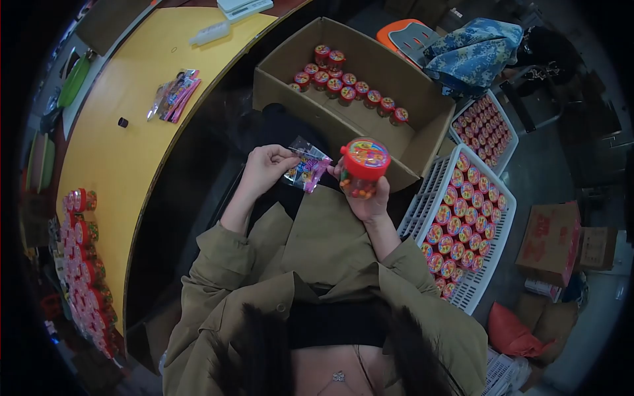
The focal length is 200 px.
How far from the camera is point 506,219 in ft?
1.975

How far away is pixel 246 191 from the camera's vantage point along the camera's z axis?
0.316 meters

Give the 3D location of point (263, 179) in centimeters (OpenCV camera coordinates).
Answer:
(-11.0, -3.0, 31.9)

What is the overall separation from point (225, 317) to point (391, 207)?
0.838m

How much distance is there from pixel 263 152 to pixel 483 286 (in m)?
0.849

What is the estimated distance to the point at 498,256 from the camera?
1.873 ft

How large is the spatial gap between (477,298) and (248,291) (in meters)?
0.793

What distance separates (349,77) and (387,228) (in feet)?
2.360

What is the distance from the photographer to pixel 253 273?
1.248 feet

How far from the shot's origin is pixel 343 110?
0.858 meters

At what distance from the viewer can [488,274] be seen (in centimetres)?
56.4

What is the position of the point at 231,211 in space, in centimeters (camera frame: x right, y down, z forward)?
(-16.7, 2.4, 31.3)

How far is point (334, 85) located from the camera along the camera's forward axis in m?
0.769

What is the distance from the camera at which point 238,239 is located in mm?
321

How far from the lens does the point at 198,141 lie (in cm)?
68.5

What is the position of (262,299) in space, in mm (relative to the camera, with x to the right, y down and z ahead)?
(-72, 107, 185)
